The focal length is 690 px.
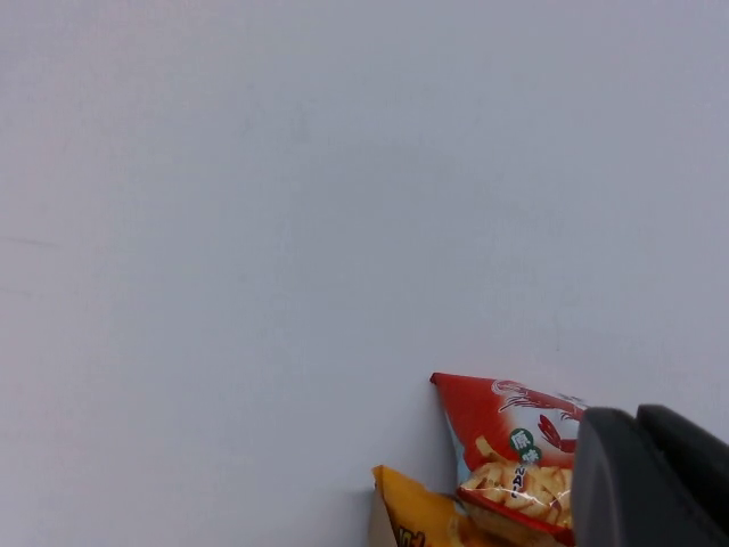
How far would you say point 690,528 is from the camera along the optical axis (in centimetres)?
7.6

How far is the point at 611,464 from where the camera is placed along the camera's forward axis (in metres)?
0.092

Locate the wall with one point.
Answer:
[285,205]

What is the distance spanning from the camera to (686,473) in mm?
92

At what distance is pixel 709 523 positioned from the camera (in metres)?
0.077

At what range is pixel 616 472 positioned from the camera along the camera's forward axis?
0.089 metres

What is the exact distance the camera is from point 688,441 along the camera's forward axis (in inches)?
3.81
